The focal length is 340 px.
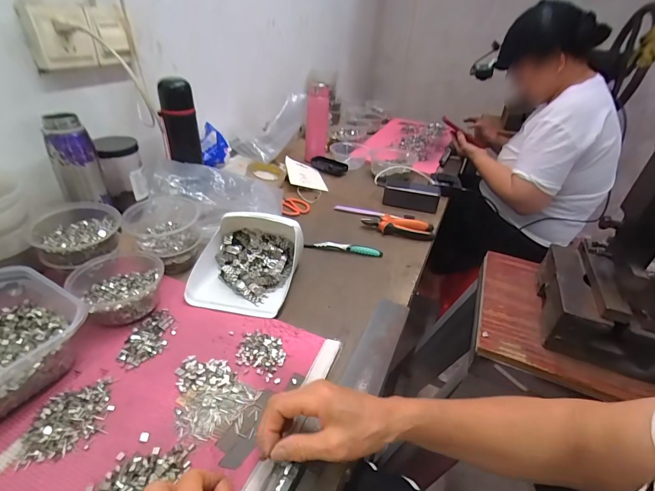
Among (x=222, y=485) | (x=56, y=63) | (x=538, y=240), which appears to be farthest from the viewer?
(x=538, y=240)

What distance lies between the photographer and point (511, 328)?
1.850 feet

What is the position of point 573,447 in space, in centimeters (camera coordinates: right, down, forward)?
(23.1, 19.0, 32.0)

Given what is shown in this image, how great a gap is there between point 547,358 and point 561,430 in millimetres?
221

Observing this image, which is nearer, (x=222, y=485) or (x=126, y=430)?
(x=222, y=485)

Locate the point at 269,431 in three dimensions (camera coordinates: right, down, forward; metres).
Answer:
(-0.053, 0.170, 0.310)

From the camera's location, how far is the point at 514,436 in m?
0.329

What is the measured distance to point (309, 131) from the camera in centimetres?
117.6

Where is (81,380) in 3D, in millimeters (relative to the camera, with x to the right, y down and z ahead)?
(-284, 157, 394)

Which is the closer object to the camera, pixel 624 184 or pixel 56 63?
pixel 56 63

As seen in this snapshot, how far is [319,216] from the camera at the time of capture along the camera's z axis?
77.7 cm

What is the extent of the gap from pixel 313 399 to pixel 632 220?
50.5 cm

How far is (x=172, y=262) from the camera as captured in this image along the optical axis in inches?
21.93

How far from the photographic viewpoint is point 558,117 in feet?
2.847

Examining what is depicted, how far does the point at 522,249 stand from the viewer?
1072 mm

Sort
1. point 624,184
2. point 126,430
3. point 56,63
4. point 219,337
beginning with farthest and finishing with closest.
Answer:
point 624,184 → point 56,63 → point 219,337 → point 126,430

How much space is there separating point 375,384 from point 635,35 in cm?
160.9

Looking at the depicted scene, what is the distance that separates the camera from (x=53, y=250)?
46.9cm

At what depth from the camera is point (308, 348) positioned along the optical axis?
45.1 cm

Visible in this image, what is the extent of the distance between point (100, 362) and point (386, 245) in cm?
50.0

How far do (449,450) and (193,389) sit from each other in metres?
0.282

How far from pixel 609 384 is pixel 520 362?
0.384 feet

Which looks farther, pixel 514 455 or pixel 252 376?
pixel 252 376
